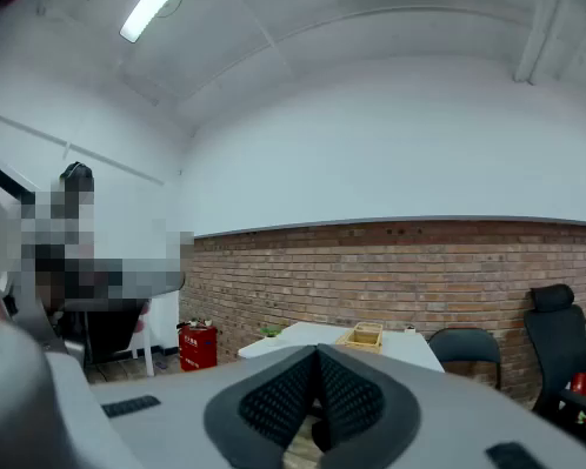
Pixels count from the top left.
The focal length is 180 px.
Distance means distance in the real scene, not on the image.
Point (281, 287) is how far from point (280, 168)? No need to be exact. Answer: 89 cm
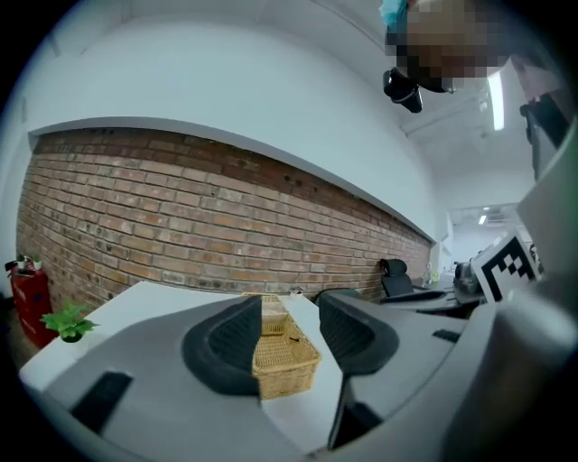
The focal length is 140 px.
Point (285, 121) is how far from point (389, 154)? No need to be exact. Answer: 108 cm
